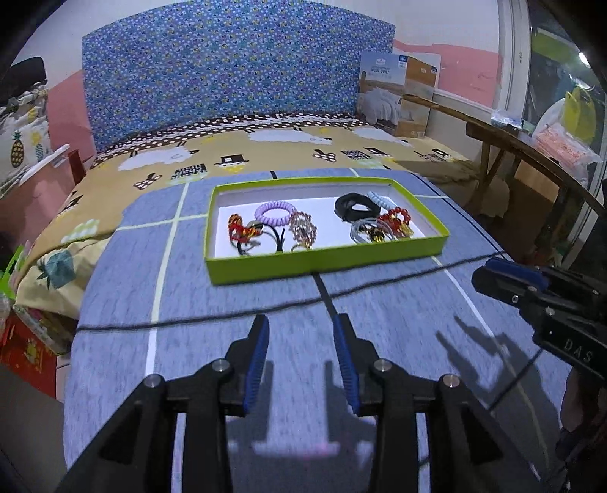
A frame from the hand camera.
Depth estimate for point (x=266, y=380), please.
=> Its depth is about 5.8 in.
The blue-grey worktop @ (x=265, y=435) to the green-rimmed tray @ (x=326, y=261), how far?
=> Roughly 6.2 in in a straight line.
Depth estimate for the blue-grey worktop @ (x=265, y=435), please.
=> The camera is 4.6 in from the blue-grey worktop @ (x=265, y=435).
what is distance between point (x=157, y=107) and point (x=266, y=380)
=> Best guess: 54.6 in.
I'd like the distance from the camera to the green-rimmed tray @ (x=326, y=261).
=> Maybe 8.6 in.
